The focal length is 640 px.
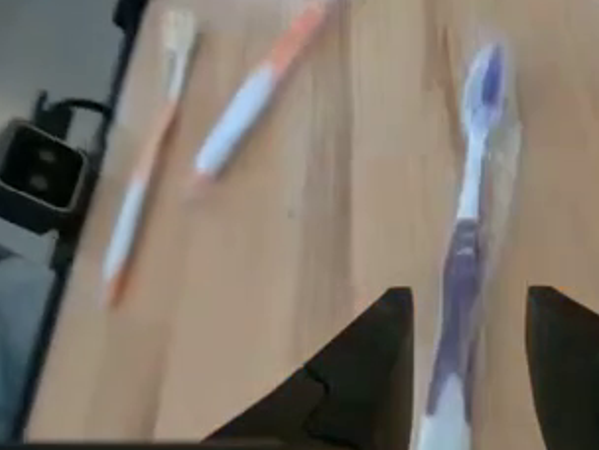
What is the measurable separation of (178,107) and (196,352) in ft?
0.526

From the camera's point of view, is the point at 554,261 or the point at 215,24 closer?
the point at 554,261

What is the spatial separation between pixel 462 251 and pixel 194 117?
202 millimetres

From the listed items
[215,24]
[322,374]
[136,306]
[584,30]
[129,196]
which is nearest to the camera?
[322,374]

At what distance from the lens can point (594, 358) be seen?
7.2 cm

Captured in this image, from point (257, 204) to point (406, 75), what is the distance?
0.083 meters

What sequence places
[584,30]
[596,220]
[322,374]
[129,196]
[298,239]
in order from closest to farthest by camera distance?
[322,374] < [596,220] < [584,30] < [298,239] < [129,196]

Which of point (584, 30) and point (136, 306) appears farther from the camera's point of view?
point (136, 306)

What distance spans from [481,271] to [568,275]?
27 mm

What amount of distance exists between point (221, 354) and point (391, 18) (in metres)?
0.158

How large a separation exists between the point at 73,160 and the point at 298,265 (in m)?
0.196

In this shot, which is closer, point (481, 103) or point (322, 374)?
point (322, 374)

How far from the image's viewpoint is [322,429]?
61 mm

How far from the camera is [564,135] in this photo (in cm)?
18.8

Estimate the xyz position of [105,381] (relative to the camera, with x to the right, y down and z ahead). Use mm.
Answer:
(-81, 67, 292)

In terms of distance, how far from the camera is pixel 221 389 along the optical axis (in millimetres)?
240

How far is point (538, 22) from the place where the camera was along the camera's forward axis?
0.709ft

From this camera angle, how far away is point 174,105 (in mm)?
367

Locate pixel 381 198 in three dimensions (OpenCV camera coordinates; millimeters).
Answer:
(30, -10, 229)

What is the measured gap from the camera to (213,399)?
24.0 cm

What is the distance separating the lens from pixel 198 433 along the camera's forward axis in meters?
0.238

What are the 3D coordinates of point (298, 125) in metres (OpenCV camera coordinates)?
(0.001, -0.044, 0.284)

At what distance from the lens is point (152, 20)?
0.456m
